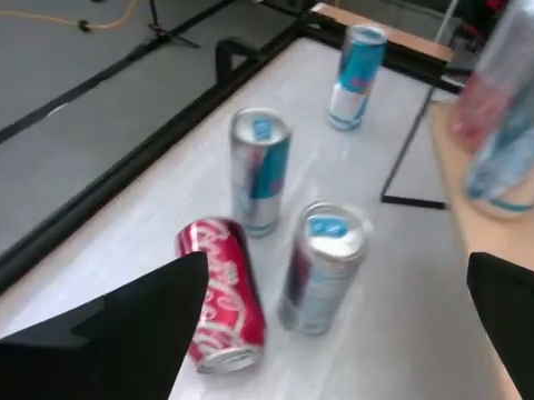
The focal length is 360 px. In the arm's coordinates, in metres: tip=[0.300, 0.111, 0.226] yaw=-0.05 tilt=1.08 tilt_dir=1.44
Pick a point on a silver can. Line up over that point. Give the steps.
Silver can: at (260, 133)
Going straight down, the gripper lands: below the picture
Offset right in the picture: about -0.030 m
Offset up in the picture: about 0.184 m
Picture right, in the arm's axes = (cos(yaw), sin(yaw)) = (cos(-0.05), sin(-0.05)) = (0.999, -0.050)
Picture up, in the arm's axes = (-sin(yaw), cos(yaw)) = (0.050, 0.999)
Move = offset right * picture right + offset up * picture up = -0.030 * (0.999, -0.050) + 0.184 * (0.050, 0.999) = (-0.021, 0.185) m
Goal = tip + move = (0.300, 0.111) + (-0.021, 0.185) = (0.279, 0.296) m
Distance to move = sqrt((-0.021)^2 + 0.185^2) = 0.186 m
Lined up already (within 0.02 m)? 0.186 >= 0.02, so no
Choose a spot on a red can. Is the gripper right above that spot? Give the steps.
Red can: at (226, 348)
Going straight down, the gripper lands: below the picture
Offset right in the picture: about -0.038 m
Offset up in the picture: about 0.035 m
Picture right, in the arm's axes = (cos(yaw), sin(yaw)) = (cos(-0.05), sin(-0.05)) = (0.999, -0.050)
Picture up, in the arm's axes = (-sin(yaw), cos(yaw)) = (0.050, 0.999)
Move = offset right * picture right + offset up * picture up = -0.038 * (0.999, -0.050) + 0.035 * (0.050, 0.999) = (-0.036, 0.037) m
Goal = tip + move = (0.300, 0.111) + (-0.036, 0.037) = (0.264, 0.148) m
Distance to move = sqrt((-0.036)^2 + 0.037^2) = 0.052 m
Lined up (within 0.02 m)? 0.052 >= 0.02, so no
